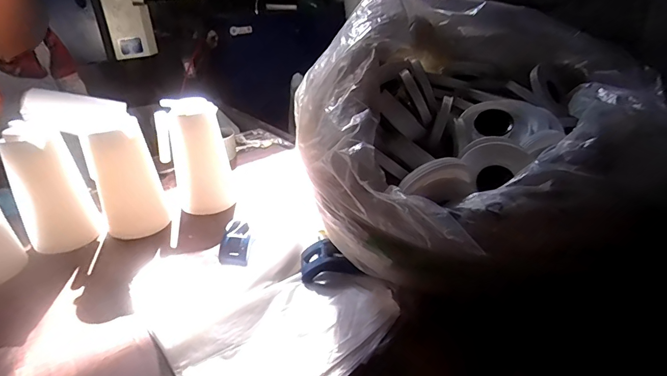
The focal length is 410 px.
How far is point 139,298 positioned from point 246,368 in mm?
264

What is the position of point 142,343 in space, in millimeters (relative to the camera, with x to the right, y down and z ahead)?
(-277, 226, 594)

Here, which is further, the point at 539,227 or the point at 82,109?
the point at 82,109

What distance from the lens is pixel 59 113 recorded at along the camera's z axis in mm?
1145

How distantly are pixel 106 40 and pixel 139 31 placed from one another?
17.9 centimetres

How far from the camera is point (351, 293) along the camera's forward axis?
2.219 ft

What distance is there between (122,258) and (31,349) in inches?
8.88

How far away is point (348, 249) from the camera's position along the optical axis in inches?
24.87

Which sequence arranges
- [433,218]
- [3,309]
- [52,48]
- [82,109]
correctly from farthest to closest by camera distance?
[52,48]
[82,109]
[3,309]
[433,218]

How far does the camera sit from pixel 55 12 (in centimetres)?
192.2

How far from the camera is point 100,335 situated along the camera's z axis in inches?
24.95

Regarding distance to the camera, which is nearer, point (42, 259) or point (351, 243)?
point (351, 243)

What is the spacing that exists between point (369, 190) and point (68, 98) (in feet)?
3.50

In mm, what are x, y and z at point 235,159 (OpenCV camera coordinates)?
(-296, -85, 1241)

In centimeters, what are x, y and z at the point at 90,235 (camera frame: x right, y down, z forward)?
(-50.0, 9.9, 84.7)

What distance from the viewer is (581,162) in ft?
1.90

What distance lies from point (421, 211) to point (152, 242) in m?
0.59

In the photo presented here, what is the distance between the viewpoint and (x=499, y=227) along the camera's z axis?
543mm

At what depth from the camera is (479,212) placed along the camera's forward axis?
21.57 inches

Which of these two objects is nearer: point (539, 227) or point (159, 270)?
point (539, 227)

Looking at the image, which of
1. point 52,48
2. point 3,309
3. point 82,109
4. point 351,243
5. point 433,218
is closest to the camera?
point 433,218

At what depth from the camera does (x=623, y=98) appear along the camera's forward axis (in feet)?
2.37

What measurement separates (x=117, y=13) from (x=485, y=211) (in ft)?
6.92
